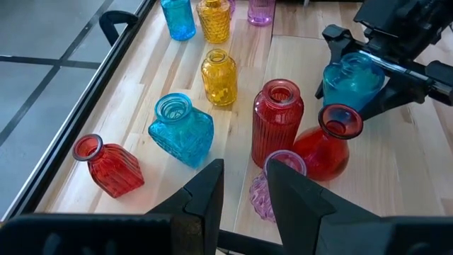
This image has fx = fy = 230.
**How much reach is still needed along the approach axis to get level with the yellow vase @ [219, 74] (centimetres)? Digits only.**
28.4

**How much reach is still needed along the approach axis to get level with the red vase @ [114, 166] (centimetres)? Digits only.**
17.4

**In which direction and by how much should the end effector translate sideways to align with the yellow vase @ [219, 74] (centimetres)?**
2.4 to the left

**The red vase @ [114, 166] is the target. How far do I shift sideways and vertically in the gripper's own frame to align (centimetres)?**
16.4 to the left; 9.7 down

